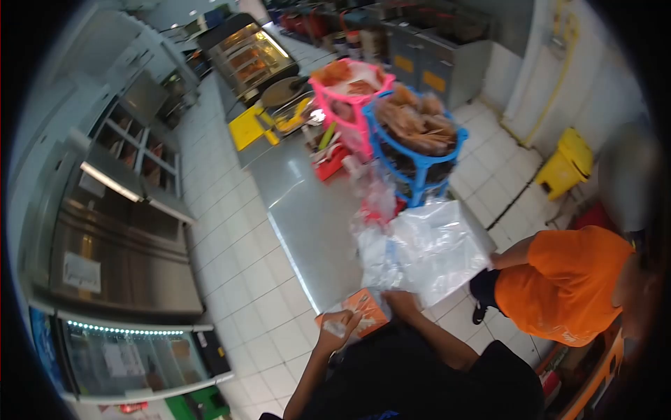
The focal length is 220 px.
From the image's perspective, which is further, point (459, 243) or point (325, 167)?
point (325, 167)

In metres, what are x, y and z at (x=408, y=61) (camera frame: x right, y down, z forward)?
(0.728, -1.533, 1.654)

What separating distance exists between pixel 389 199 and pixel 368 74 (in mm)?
455

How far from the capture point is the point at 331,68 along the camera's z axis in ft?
2.09

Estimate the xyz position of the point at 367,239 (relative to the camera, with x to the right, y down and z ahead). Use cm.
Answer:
(11.1, 8.6, 73.2)

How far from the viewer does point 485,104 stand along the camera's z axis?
175.2 centimetres

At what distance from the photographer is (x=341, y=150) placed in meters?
0.84

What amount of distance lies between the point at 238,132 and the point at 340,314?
1.22 metres

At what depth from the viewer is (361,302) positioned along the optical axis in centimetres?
49.7

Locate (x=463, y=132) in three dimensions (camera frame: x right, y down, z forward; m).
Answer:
(0.321, -0.206, 0.440)

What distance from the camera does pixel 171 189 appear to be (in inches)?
84.66

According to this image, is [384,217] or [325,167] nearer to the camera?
[384,217]

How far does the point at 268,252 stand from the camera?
5.902 ft

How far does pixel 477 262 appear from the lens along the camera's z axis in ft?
1.98

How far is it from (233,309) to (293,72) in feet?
6.39

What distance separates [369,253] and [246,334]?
144.5 centimetres

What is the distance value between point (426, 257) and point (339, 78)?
686 millimetres

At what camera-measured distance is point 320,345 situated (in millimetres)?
417

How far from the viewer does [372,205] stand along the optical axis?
0.76 metres

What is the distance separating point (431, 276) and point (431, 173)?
336 mm
